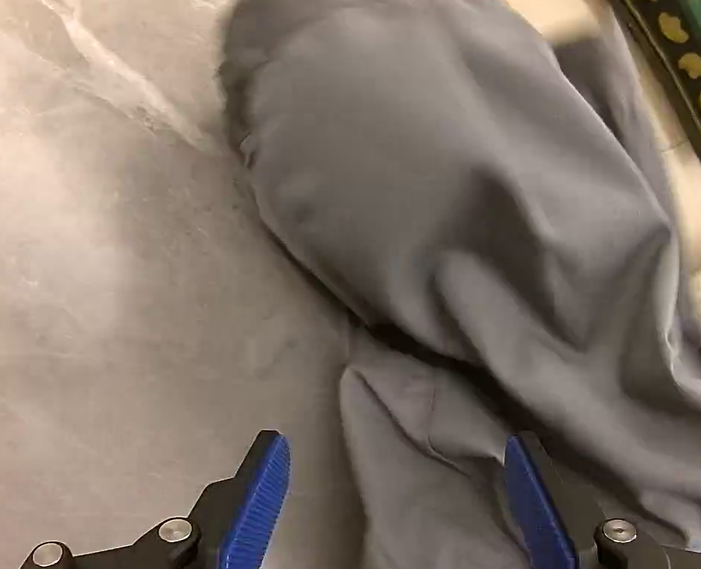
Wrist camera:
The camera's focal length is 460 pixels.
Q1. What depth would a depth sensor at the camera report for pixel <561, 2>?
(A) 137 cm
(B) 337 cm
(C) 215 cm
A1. A

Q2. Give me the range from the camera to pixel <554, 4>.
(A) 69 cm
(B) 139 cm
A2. B

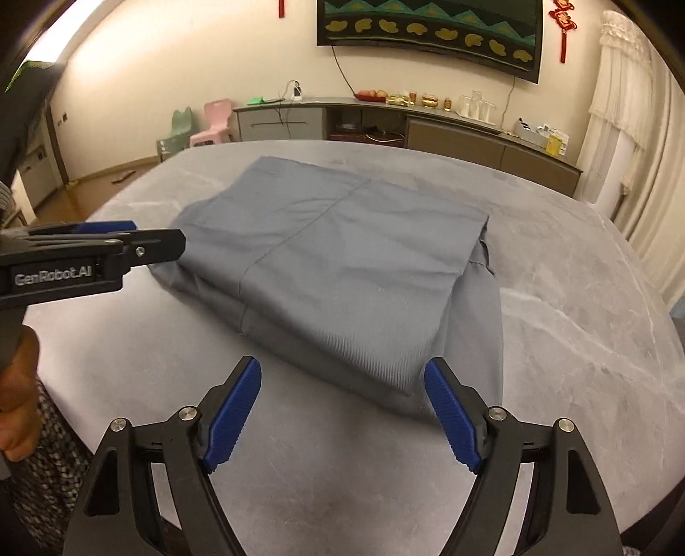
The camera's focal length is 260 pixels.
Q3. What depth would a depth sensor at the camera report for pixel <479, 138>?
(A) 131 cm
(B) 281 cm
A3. A

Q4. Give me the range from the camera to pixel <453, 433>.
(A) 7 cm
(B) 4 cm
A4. A

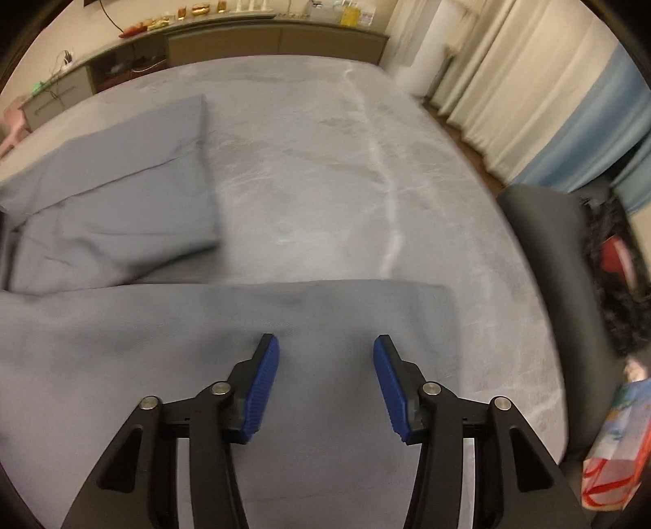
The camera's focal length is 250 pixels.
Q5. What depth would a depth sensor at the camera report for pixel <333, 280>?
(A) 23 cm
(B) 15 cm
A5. B

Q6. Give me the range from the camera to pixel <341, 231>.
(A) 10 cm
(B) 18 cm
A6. B

